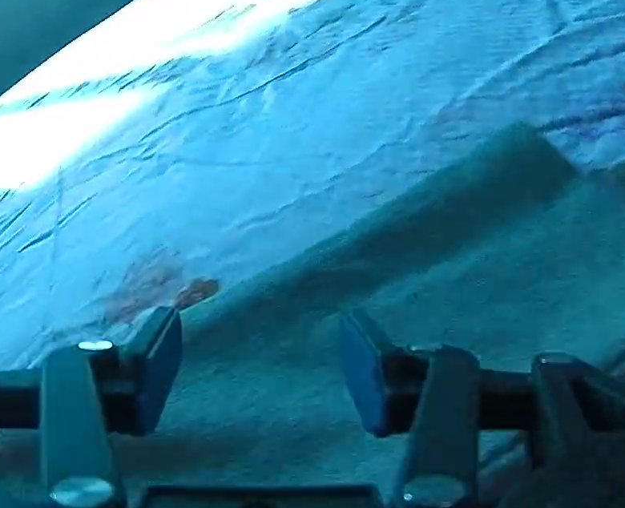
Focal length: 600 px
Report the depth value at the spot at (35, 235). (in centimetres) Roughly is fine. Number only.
48
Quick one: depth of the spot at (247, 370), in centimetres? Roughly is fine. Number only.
22
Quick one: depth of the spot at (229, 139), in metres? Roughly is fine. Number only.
0.42
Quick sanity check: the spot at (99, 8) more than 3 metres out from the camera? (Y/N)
N.
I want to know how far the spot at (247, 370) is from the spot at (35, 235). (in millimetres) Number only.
336
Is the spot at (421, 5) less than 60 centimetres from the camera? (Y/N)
Y.
